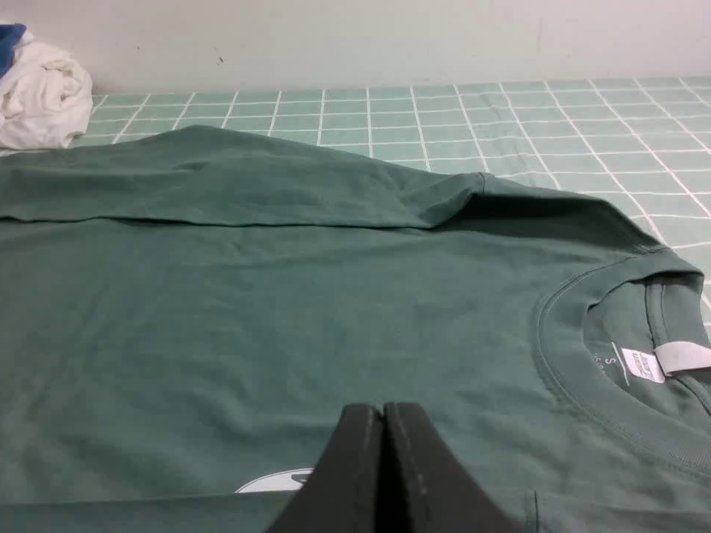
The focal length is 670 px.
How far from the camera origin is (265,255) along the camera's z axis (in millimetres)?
464

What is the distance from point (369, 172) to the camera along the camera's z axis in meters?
0.56

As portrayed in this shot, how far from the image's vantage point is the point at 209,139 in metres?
0.61

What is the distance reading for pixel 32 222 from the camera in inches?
19.71

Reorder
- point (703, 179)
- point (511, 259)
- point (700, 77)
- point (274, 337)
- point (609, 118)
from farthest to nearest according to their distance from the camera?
point (700, 77) → point (609, 118) → point (703, 179) → point (511, 259) → point (274, 337)

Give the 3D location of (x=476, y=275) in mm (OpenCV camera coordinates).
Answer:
(79, 6, 437)

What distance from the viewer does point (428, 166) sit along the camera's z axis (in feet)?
1.91

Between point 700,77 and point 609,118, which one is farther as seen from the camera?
point 700,77

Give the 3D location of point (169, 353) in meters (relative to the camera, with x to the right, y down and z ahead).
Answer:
(-0.105, 0.049, 0.380)

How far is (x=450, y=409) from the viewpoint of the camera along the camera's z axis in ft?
1.10

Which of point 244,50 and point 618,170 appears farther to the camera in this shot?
point 244,50

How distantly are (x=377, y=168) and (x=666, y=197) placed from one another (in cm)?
22.7

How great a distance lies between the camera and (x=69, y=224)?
0.49 metres

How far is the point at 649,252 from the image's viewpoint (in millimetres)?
451

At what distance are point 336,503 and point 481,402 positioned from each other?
0.882 ft

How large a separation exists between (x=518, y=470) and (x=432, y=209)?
241 millimetres

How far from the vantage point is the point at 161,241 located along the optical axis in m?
0.48

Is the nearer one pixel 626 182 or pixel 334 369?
pixel 334 369

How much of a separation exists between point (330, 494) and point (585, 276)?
37.8 cm

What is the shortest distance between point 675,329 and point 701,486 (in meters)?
0.11

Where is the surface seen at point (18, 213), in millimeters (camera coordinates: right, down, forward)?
(-251, -39, 505)

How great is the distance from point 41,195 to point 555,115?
0.47 meters

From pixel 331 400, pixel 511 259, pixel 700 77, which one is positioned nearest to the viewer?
pixel 331 400
